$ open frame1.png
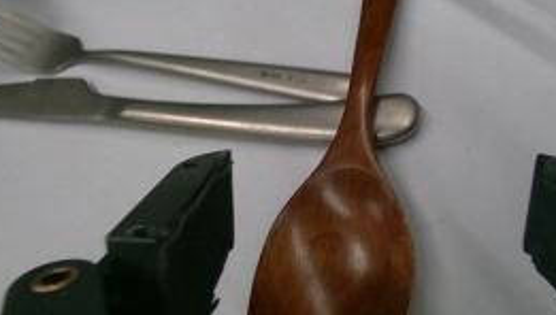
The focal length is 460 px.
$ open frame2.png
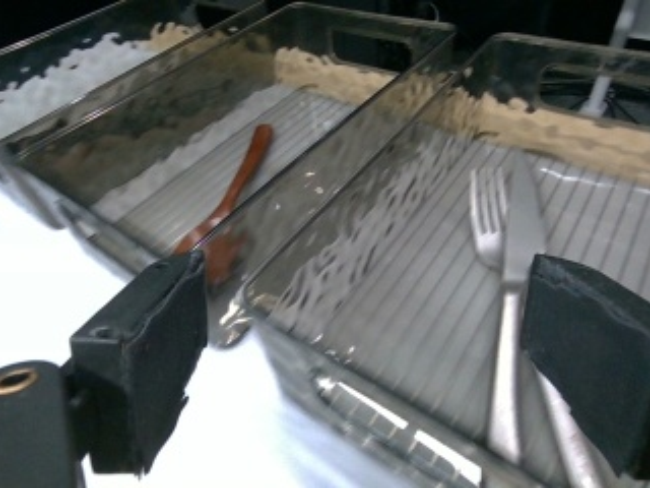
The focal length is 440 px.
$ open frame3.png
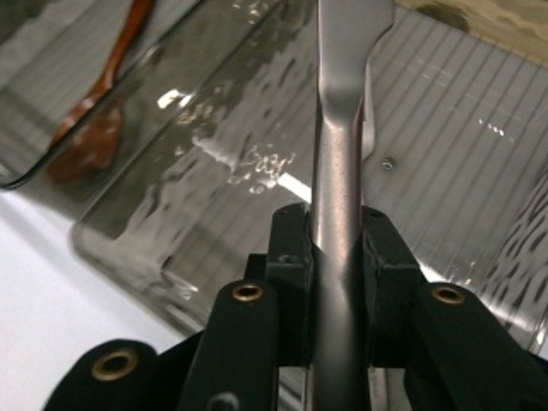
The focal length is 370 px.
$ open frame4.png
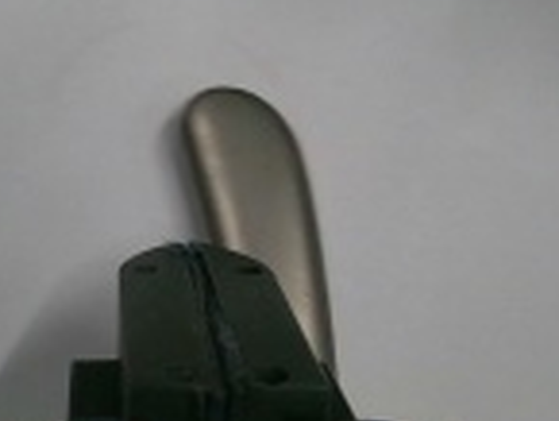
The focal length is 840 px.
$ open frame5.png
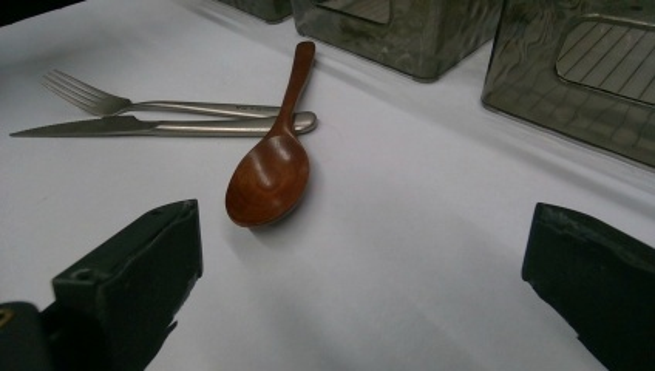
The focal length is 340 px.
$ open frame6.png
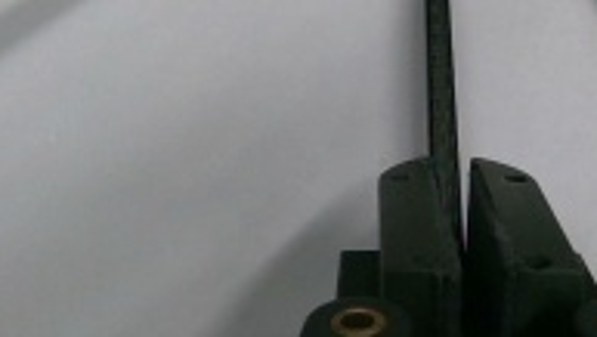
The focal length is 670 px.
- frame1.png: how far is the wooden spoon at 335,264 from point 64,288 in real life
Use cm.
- approx. 6.7cm
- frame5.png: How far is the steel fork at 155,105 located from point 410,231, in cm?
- approx. 20.7cm
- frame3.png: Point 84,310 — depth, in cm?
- approx. 20.7cm
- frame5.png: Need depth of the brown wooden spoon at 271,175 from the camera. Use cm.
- approx. 17.3cm
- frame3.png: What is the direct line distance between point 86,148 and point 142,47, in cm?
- approx. 13.3cm
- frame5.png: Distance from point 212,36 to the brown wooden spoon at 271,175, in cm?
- approx. 22.4cm
